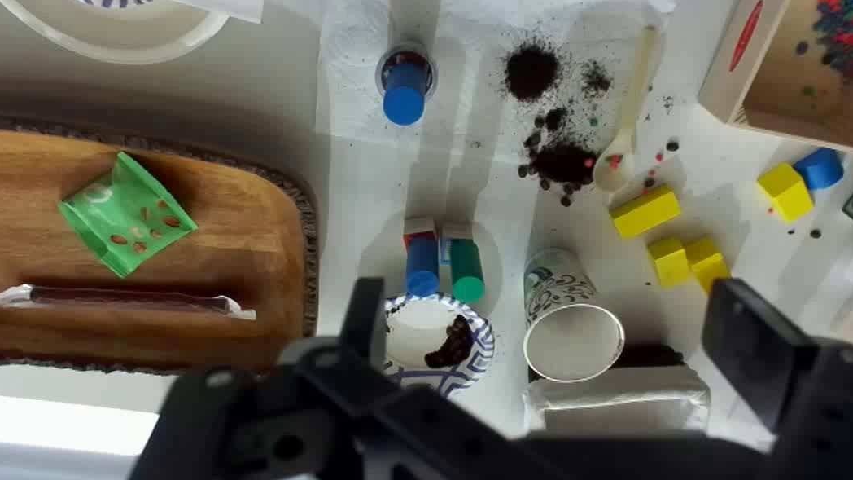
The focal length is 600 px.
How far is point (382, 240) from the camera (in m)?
0.597
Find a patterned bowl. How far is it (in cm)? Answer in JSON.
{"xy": [479, 352], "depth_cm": 63.1}
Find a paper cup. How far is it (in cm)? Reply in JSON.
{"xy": [560, 285], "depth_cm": 53.2}
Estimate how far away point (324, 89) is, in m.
0.517
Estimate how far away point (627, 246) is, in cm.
60.0
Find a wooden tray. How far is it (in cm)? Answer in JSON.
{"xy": [247, 240], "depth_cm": 57.8}
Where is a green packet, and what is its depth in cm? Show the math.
Position in the image: (124, 214)
Edge pixels: (95, 180), (156, 252)
Size in the image = sqrt((156 - 95)**2 + (252 - 180)**2) = 94 px
Actual size ~ 8.1 cm
Depth = focal length * actual size / size in the image = 600 * 8.1 / 94 = 51.7 cm
